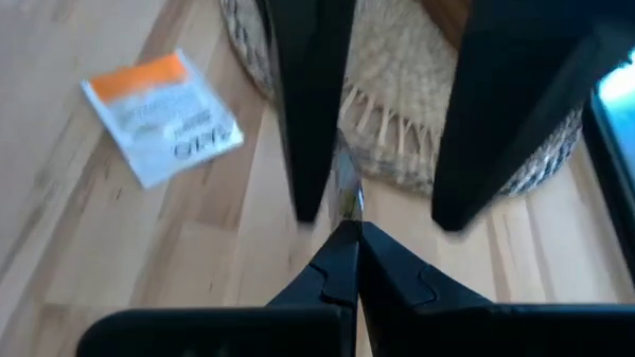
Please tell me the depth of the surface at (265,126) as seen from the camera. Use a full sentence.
The camera is separated from the surface at (265,126) by 9.2 inches.
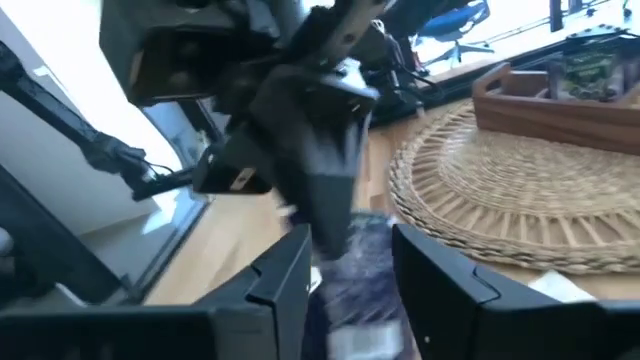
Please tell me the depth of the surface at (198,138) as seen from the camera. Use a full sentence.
The camera is separated from the surface at (198,138) by 26.4 inches.
